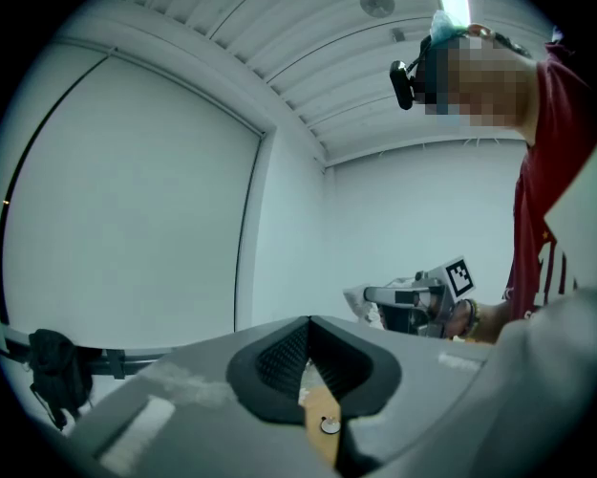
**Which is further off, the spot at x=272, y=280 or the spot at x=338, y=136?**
The spot at x=338, y=136.

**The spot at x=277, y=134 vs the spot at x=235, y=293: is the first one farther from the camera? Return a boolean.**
True

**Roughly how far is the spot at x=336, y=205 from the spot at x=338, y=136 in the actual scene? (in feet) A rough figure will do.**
Approx. 3 feet.

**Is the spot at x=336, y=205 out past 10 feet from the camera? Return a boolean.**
False

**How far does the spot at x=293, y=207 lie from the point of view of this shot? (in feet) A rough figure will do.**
Approx. 5 feet.

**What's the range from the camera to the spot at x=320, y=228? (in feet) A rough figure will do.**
Approx. 6 feet.

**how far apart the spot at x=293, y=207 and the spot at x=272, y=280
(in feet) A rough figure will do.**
Approx. 2 feet.

